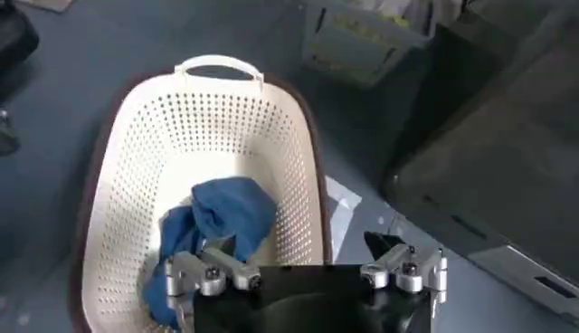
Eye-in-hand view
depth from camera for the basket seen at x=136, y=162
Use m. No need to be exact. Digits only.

0.50

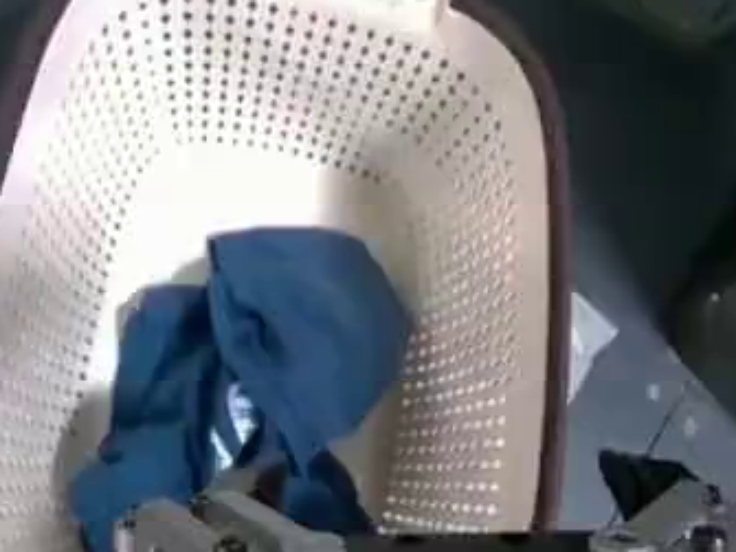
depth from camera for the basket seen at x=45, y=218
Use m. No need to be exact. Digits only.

0.44

